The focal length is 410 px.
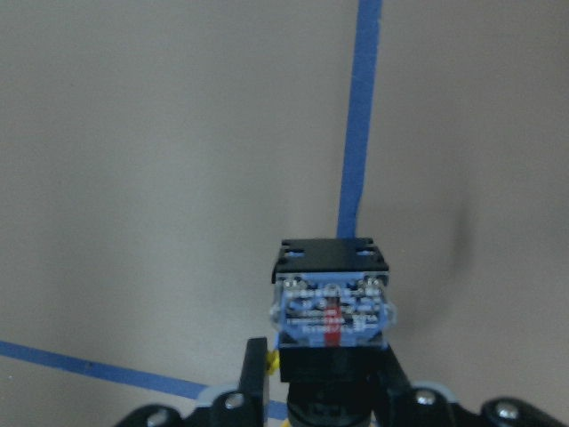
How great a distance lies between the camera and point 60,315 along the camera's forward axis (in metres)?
0.236

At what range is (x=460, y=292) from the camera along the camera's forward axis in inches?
7.11

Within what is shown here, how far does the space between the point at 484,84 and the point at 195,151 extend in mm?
131

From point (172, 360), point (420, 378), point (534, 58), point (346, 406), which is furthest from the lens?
point (172, 360)

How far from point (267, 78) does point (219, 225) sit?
0.241 feet

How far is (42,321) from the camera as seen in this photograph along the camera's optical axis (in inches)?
9.44

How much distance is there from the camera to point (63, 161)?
221 millimetres

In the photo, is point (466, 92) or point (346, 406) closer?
point (346, 406)

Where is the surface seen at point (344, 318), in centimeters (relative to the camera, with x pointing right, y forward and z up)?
(1.7, 12.1, -3.0)

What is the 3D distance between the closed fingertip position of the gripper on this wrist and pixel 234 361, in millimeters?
67

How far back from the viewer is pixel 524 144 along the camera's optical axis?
0.166 metres

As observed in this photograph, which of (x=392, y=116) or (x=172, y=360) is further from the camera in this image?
(x=172, y=360)

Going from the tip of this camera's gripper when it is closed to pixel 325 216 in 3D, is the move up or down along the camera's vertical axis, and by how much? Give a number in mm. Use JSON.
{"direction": "up", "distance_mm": 57}

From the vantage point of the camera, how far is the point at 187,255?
211 millimetres

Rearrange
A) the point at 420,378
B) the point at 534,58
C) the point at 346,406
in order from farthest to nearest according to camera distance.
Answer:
1. the point at 420,378
2. the point at 534,58
3. the point at 346,406

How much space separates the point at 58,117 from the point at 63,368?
14.4cm

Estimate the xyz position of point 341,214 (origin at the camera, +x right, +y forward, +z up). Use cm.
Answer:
(2.6, 18.8, 0.0)

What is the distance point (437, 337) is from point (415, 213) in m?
0.057

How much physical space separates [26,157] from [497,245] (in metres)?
0.242

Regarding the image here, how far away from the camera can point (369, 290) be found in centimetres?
12.0

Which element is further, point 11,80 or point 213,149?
point 11,80

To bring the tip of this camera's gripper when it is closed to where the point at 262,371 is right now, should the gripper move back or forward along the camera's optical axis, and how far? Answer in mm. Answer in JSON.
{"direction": "back", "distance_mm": 28}

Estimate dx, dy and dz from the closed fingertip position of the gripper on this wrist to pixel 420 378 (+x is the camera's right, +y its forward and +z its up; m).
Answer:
(0.050, 0.030, -0.018)

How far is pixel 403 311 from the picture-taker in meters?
0.188

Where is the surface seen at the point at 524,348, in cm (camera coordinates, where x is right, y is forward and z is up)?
(10.3, 17.7, -5.7)

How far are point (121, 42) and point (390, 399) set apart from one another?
0.197m

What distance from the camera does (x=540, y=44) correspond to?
0.525 ft
